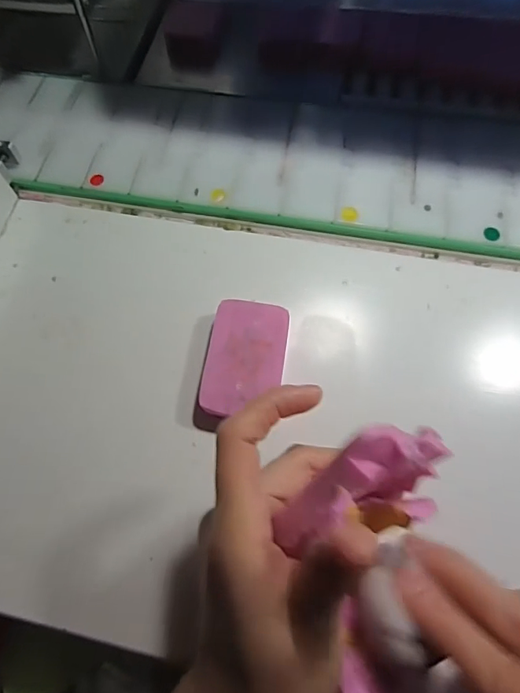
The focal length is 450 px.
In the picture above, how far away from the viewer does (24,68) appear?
0.371m

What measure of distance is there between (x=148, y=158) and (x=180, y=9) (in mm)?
162

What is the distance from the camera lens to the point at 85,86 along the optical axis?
36.4cm

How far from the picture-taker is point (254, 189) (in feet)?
1.065

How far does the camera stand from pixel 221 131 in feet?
1.136

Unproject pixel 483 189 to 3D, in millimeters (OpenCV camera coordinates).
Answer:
(160, -114, 324)

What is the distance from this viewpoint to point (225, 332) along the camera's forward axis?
277 mm

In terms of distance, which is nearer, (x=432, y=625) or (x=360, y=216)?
(x=432, y=625)

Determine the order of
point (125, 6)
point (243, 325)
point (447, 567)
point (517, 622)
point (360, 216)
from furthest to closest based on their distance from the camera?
point (125, 6)
point (360, 216)
point (243, 325)
point (447, 567)
point (517, 622)

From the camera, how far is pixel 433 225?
317 millimetres

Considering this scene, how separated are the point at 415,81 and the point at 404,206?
0.460ft

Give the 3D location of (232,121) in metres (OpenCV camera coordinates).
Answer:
(-0.023, -0.184, 0.348)

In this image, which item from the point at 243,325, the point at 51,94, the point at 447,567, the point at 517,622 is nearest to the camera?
the point at 517,622

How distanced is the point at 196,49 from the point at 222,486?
1.265 feet

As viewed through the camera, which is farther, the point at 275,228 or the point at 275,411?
the point at 275,228

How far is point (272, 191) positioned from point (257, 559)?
247mm

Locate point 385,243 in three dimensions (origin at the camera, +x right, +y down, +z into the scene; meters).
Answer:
(0.088, -0.075, 0.320)

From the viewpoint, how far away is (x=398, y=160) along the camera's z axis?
13.09 inches

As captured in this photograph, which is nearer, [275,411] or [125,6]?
[275,411]

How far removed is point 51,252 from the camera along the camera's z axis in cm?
31.4

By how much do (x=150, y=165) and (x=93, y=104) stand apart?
0.085 meters

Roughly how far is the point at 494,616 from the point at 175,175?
309 millimetres

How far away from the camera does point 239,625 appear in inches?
6.44
